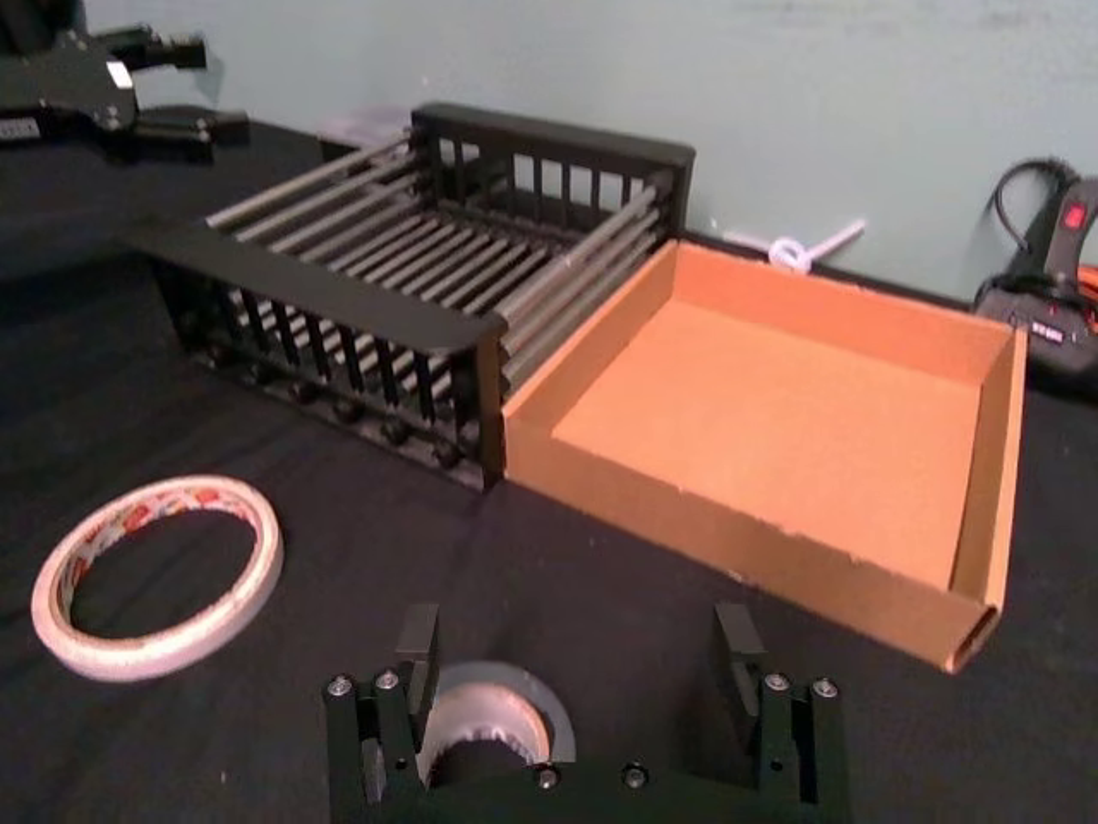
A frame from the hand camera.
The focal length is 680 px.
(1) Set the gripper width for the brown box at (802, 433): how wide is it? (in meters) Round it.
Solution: approx. 0.20 meters
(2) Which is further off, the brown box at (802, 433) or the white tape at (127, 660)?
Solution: the brown box
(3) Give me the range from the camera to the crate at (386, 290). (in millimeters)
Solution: approx. 286 millimeters
